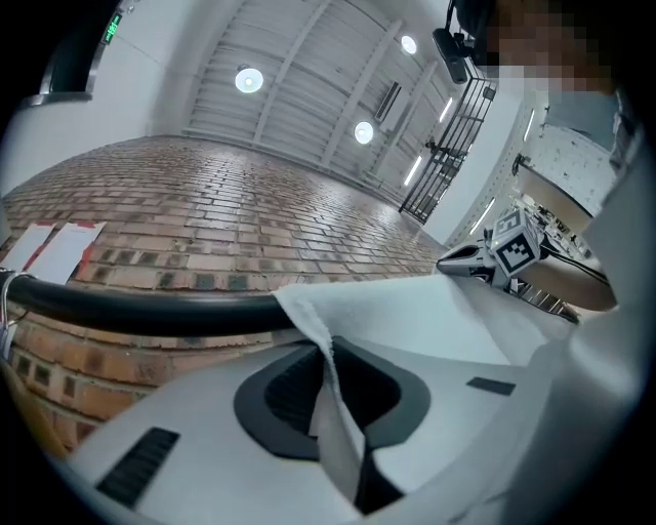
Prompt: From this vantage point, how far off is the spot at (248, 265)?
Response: Roughly 37.4 centimeters.

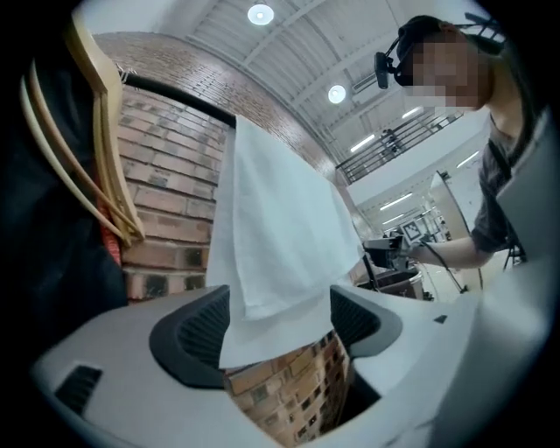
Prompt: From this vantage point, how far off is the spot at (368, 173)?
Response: Roughly 311.1 centimeters.

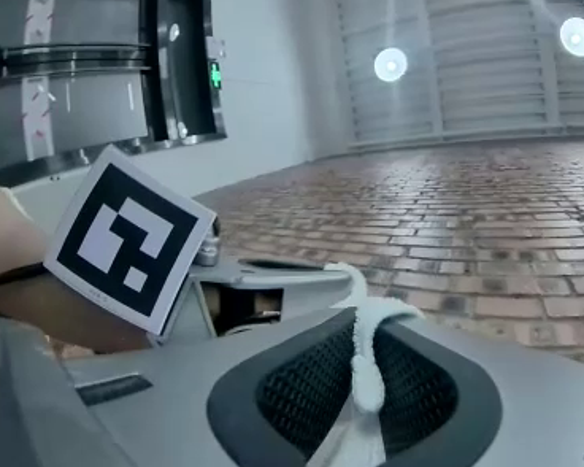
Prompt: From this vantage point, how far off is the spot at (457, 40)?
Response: Roughly 243.8 centimeters.

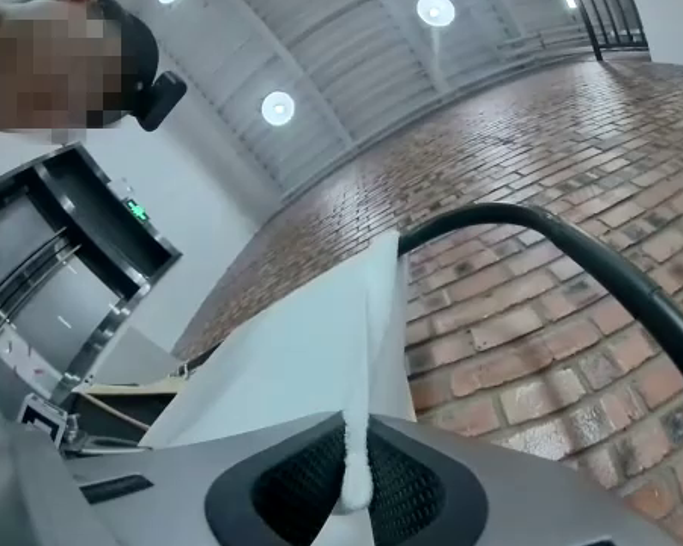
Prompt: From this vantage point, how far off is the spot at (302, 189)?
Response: Roughly 417.4 centimeters.

